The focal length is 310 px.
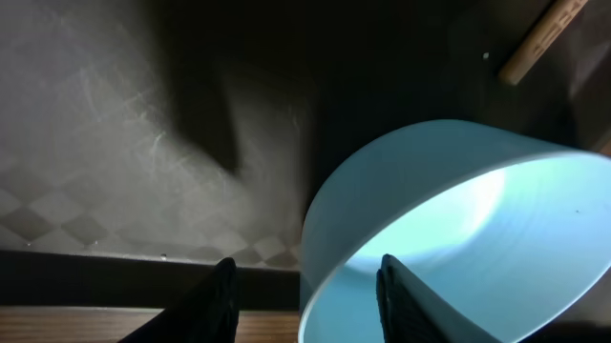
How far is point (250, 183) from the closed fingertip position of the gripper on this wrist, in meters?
0.04

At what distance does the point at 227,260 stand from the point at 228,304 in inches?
0.48

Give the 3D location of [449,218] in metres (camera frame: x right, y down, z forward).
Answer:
(0.071, 0.023, 0.149)

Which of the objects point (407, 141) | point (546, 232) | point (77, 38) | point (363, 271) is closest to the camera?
point (77, 38)

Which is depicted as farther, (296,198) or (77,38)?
(296,198)

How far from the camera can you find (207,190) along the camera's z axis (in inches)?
4.60

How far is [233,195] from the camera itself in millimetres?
121

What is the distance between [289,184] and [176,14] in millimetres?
69

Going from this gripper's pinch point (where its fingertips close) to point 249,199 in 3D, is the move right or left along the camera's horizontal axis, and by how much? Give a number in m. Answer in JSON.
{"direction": "left", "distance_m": 0.021}

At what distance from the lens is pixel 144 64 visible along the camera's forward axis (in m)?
0.09

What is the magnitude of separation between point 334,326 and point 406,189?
81 millimetres

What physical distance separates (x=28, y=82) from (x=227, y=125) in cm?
5.5

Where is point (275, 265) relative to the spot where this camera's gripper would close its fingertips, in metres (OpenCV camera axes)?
(-0.013, 0.010, 0.052)

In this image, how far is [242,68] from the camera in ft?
0.31

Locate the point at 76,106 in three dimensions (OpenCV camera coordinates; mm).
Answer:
(-67, -19, 91)

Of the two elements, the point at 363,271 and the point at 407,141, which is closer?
the point at 407,141

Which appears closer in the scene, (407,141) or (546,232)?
(407,141)

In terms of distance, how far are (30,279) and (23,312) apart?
19 mm

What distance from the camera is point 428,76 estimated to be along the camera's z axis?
11.0cm

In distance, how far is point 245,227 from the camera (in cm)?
13.1

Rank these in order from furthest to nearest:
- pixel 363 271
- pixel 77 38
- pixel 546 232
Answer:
1. pixel 363 271
2. pixel 546 232
3. pixel 77 38

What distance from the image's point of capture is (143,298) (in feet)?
0.45

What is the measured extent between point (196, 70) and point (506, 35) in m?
0.11

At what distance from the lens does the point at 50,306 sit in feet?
0.41

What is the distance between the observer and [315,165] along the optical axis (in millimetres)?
121

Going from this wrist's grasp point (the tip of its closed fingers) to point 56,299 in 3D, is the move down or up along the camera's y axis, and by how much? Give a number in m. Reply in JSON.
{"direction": "down", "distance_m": 0.019}

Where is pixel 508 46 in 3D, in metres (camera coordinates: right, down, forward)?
(0.074, -0.045, 0.110)
